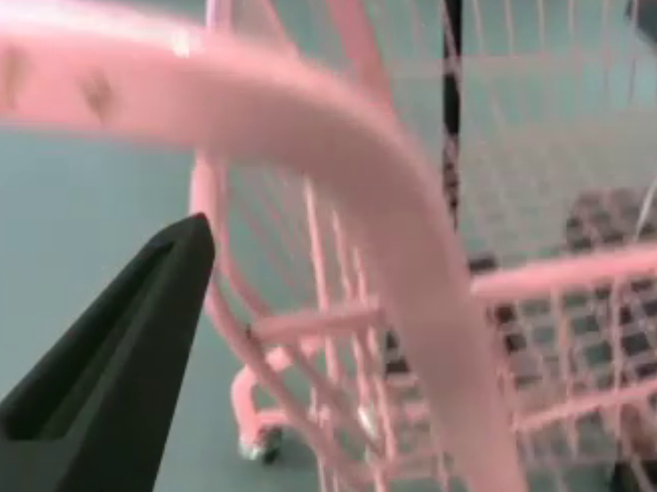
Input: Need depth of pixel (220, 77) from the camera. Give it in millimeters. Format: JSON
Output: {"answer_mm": 140}
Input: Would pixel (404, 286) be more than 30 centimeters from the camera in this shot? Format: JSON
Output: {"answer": false}
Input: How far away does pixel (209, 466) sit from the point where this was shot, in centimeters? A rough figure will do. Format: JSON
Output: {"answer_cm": 98}
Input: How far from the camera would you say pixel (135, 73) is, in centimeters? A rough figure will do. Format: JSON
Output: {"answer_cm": 14}
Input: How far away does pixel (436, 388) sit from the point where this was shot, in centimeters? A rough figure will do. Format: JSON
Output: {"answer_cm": 23}
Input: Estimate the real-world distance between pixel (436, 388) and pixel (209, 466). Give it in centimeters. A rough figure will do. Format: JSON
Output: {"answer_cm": 82}
